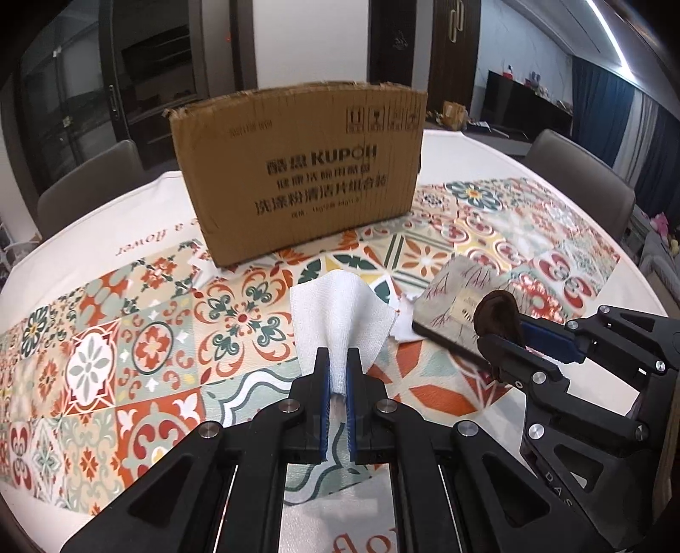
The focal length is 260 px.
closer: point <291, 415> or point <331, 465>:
point <291, 415>
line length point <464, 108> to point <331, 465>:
274.8 centimetres
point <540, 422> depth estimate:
7.1 centimetres
